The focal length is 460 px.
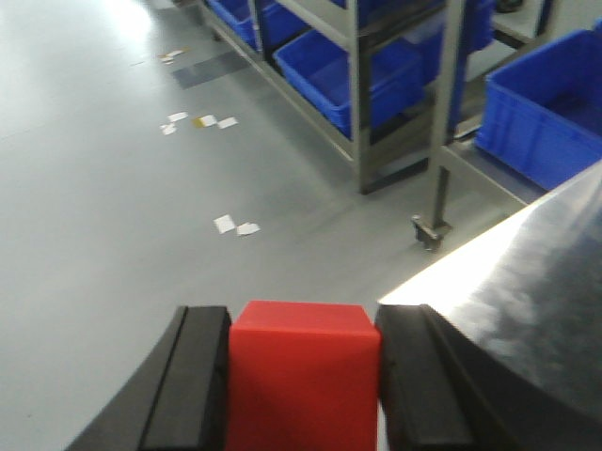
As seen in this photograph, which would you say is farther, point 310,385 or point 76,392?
point 76,392

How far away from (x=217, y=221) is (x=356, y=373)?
4.411ft

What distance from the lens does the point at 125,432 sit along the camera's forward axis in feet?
0.234

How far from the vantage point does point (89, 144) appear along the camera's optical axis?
5.633 ft

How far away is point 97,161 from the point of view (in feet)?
5.405

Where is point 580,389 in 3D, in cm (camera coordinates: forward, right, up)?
(29.6, 17.7, -11.4)

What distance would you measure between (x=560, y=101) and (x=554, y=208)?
0.831 meters

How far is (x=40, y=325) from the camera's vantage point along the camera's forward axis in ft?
3.997

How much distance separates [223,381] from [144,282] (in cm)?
127.3

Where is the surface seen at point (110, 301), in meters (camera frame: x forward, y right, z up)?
(1.255, -0.513, -0.246)

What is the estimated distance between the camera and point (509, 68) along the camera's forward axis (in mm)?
951

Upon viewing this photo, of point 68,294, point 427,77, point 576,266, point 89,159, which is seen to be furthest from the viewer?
point 89,159

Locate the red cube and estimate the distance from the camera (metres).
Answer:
[301, 352], 0.100 metres

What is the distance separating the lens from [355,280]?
4.075 feet

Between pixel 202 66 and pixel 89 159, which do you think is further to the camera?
pixel 202 66

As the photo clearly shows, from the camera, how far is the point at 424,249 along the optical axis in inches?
50.81

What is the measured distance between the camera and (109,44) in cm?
222.3

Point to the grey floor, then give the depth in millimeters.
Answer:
[113, 189], 1545 millimeters

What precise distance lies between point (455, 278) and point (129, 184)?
138.8cm

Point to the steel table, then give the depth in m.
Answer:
(527, 264), 0.362 m
